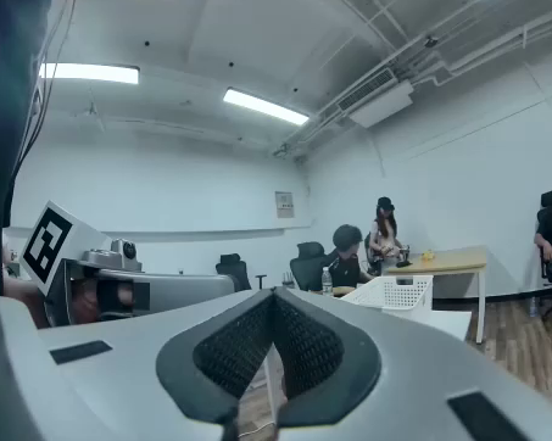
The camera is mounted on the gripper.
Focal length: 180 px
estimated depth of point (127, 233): 2.27 m
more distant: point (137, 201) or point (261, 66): Point (137, 201)
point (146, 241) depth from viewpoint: 2.41 m
